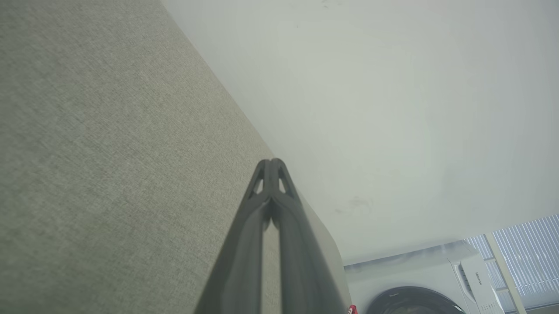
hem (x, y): no hem in view
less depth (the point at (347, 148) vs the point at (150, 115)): the point at (150, 115)
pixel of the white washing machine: (419, 283)
